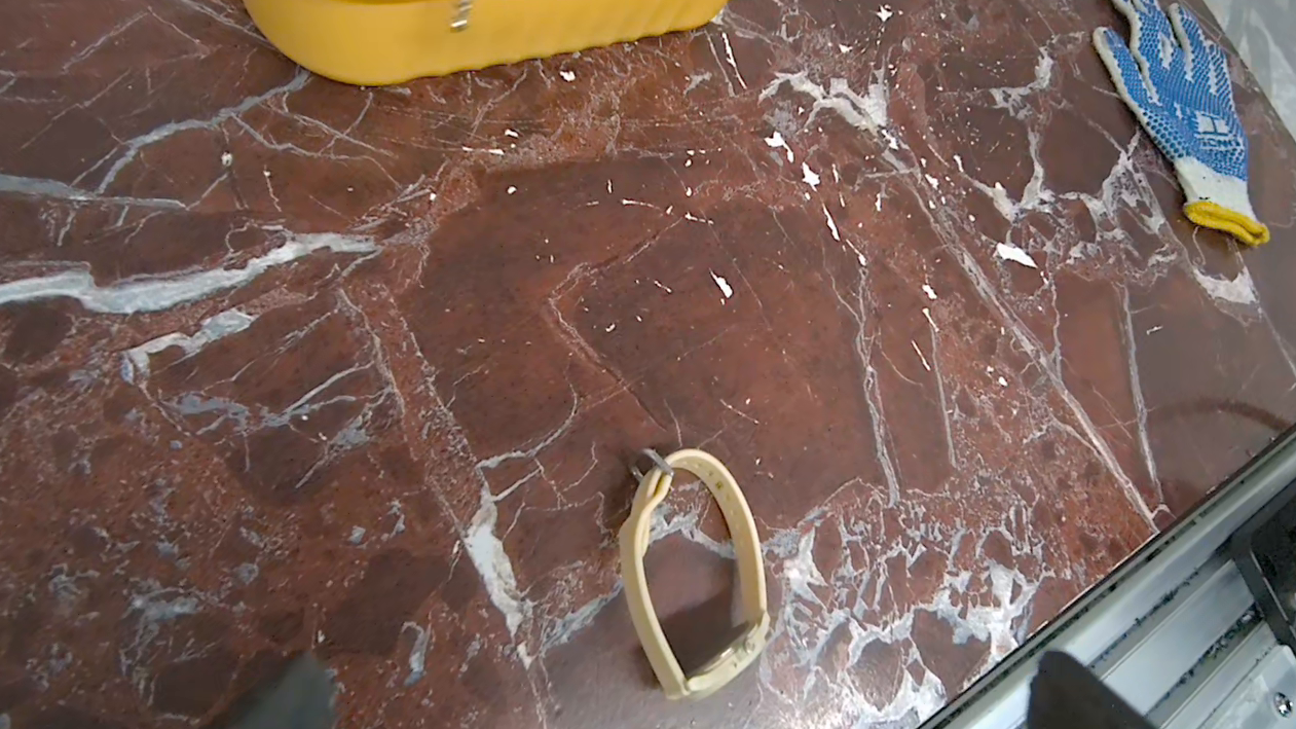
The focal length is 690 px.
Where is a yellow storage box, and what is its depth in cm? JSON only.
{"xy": [516, 20], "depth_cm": 26.4}
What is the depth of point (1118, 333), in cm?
40.0
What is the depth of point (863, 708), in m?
0.259
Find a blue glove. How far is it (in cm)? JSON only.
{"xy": [1179, 107], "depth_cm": 51.5}
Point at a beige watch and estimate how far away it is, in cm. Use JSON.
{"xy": [742, 534], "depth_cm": 25.6}
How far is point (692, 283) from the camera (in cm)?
29.8
